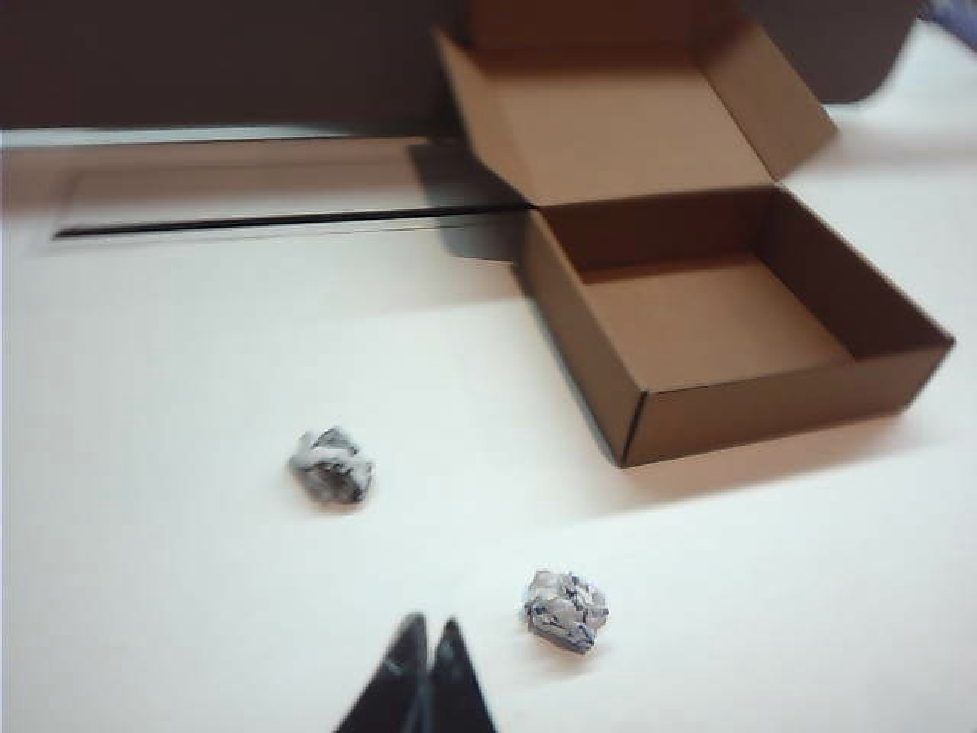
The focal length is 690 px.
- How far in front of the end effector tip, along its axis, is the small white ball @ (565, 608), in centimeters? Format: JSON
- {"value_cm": 15.4}
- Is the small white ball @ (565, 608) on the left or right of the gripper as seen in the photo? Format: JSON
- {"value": "right"}
